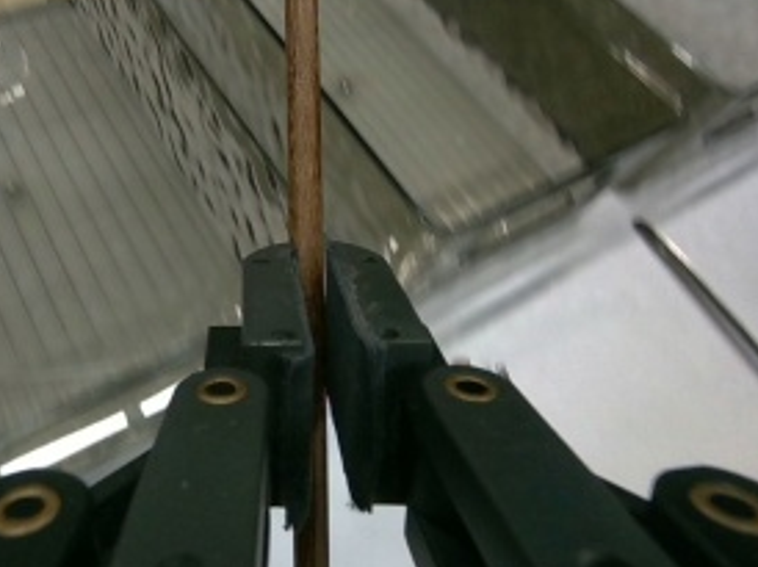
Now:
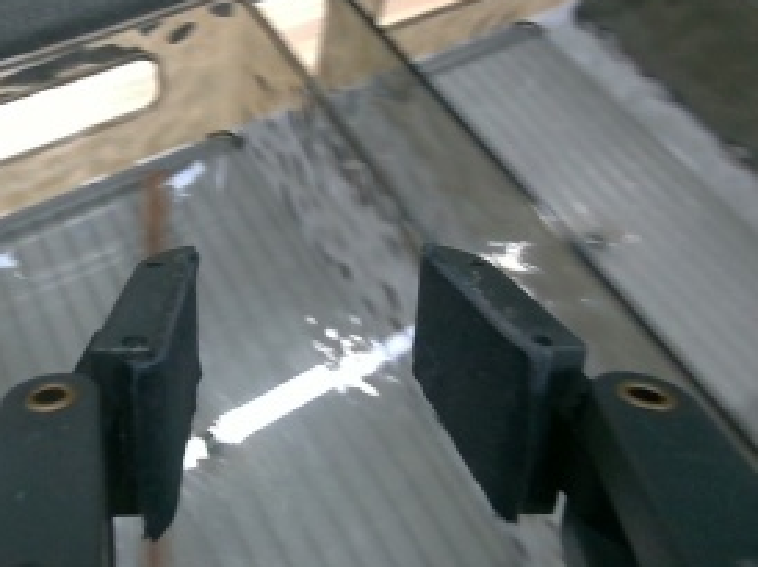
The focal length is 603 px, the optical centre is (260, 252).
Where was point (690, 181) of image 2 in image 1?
[431, 57]
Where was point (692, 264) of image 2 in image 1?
[420, 107]
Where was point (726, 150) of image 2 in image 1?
[455, 32]
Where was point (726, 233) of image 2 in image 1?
[450, 91]
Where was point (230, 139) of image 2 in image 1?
[65, 2]
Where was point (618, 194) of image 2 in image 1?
[373, 61]
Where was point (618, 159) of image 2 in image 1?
[379, 39]
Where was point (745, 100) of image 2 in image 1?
out of view
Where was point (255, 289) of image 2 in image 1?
[70, 100]
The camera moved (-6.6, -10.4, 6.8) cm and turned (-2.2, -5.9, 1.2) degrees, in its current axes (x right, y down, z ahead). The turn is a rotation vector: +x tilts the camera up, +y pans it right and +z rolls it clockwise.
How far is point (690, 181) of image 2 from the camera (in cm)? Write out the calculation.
Same point in image 1: (431, 57)
Lens distortion: small
With the camera's turn undone = (431, 57) rotated by (2.2, 5.9, -1.2) degrees = (499, 19)
Shift in x = 499 - 690 = -191 px
Pixels from centre = 499 - 260 = 239 px
Depth = (focal length · move right - pixels from centre · move ahead) / shift = (603 · (-6.6) - 239 · 6.8) / (-191) = (-3979.8 - 1625.2) / (-191) = -5605 / (-191) = 29.3 cm
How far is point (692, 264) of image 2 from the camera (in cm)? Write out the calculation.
Same point in image 1: (420, 107)
Lens distortion: small
With the camera's turn undone = (420, 107) rotated by (2.2, 5.9, -1.2) degrees = (487, 73)
Shift in x = 487 - 692 = -205 px
Pixels from centre = 487 - 260 = 227 px
Depth = (focal length · move right - pixels from centre · move ahead) / shift = (603 · (-6.6) - 227 · 6.8) / (-205) = (-3979.8 - 1543.6) / (-205) = -5523.4 / (-205) = 26.9 cm
